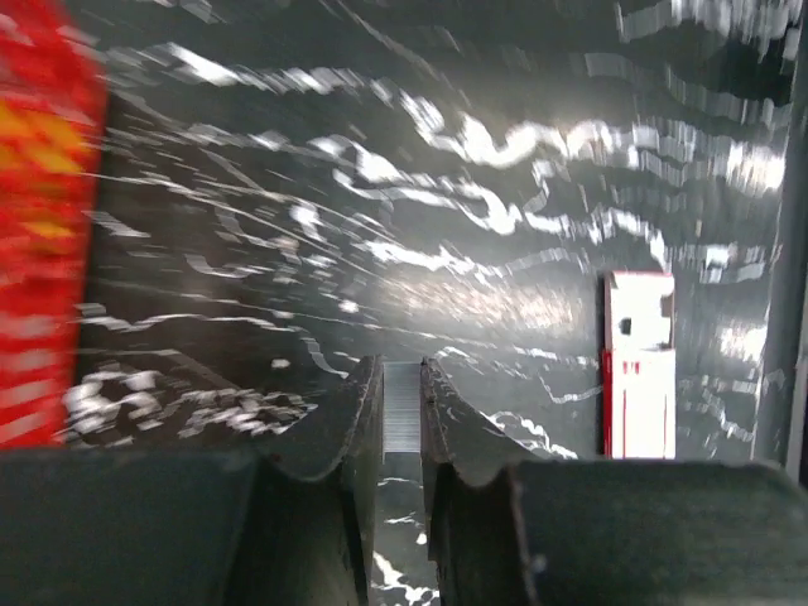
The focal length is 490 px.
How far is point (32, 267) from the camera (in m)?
0.21
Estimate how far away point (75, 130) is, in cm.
23.9
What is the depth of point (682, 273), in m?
0.30
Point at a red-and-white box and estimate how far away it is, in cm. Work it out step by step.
Pixel: (638, 354)
Edges: (602, 364), (674, 364)
Apparent size = 674 − 602 = 72 px
Actual size ≈ 4.2 cm
Distance = focal length × actual size / apparent size = 490 × 4.2 / 72 = 28.6 cm
